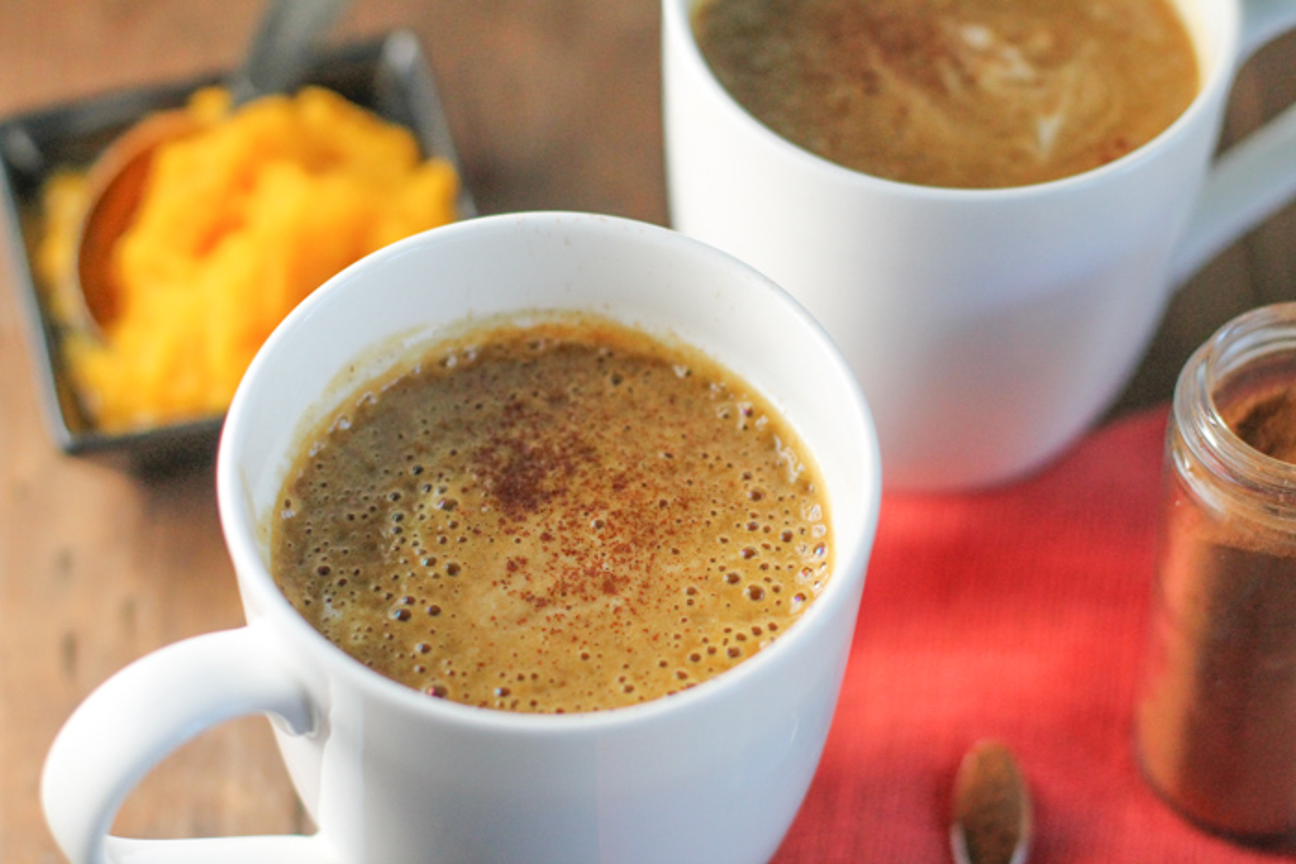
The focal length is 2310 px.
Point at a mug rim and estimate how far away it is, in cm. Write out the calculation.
Location: (478, 716)
Opposite edges: (223, 522), (878, 472)
Size in the image = √((878 − 223)² + (522 − 472)²) = 657 px
Actual size ≈ 8.5 cm
Depth = focal length × actual size ÷ size in the image = 2310 × 8.5 ÷ 657 = 29.9 cm
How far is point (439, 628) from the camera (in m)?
0.320
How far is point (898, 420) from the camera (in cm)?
39.8
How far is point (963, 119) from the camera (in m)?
0.397
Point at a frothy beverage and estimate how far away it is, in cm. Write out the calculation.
Location: (554, 522)
Opposite edges: (271, 533), (826, 517)
Size in the image = √((826 − 271)² + (533 − 517)²) = 555 px
Actual size ≈ 8.1 cm
Depth = focal length × actual size ÷ size in the image = 2310 × 8.1 ÷ 555 = 33.7 cm
